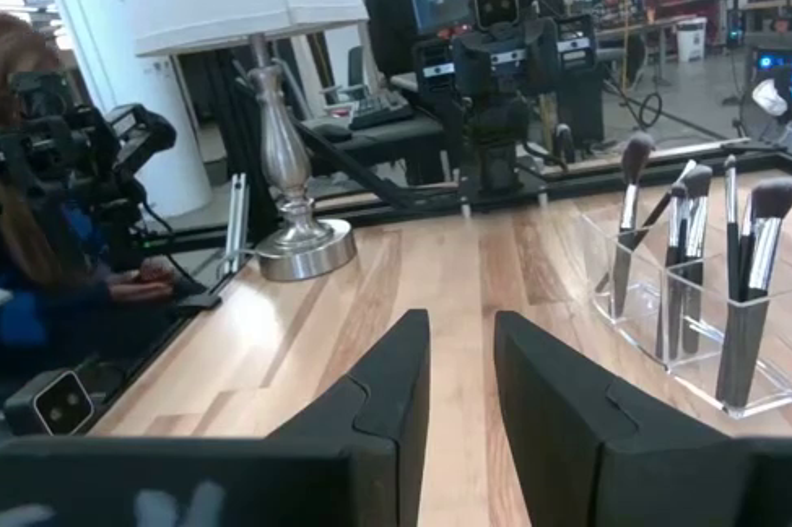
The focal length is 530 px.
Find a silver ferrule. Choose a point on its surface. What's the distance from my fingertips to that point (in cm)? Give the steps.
Where the fingertips would meet: at (463, 325), depth ≈ 10.9 cm
Silver ferrule: at (770, 225), depth ≈ 31.5 cm
Forward = object depth - fingertip depth = 31.5 - 10.9 = 20.6 cm
Right of the fingertips ≈ 20.5 cm
Down from the fingertips ≈ -2.5 cm
Straight-line distance = √(forward² + right² + down²) = √(20.6² + 20.5² + (-2.5)²) = 29.2 cm
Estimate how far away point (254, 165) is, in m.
0.768
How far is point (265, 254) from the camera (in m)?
0.649
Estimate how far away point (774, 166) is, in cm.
69.4
